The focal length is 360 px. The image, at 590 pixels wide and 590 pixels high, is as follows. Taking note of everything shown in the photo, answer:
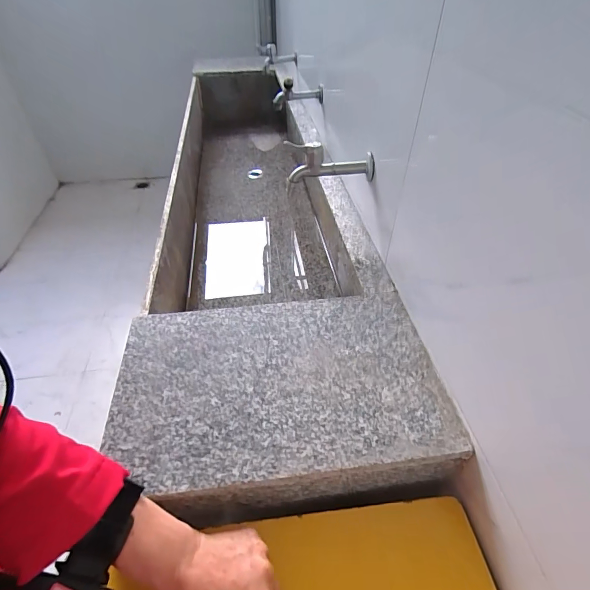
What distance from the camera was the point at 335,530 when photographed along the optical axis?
1.311 ft

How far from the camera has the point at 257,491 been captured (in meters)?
0.388

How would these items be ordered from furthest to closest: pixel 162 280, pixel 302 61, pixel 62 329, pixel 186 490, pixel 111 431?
1. pixel 62 329
2. pixel 302 61
3. pixel 162 280
4. pixel 111 431
5. pixel 186 490

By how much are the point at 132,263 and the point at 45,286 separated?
1.531 ft

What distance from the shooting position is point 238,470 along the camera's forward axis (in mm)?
375

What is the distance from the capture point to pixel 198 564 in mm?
318

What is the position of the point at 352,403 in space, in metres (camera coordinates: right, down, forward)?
(0.069, 0.129, 0.431)

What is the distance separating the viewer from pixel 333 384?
17.67 inches

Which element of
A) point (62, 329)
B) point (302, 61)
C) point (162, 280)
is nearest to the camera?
point (162, 280)

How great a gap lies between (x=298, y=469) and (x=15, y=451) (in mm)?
248

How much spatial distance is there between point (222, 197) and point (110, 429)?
923 millimetres

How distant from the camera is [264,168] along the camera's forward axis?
1387 millimetres

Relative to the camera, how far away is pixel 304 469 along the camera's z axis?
0.376 m

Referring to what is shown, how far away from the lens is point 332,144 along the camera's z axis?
1126 millimetres

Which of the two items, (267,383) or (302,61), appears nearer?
(267,383)

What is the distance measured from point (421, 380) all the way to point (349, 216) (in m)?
0.378

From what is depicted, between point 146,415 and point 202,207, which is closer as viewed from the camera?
point 146,415

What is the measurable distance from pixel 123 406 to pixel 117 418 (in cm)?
1.6

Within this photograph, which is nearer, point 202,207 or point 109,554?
point 109,554

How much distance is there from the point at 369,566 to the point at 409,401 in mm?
175

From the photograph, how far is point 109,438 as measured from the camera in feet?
1.310

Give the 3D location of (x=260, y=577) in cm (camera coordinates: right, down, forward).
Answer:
(-3.0, 24.7, 31.6)

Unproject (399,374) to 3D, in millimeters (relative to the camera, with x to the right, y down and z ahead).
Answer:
(134, 102, 463)
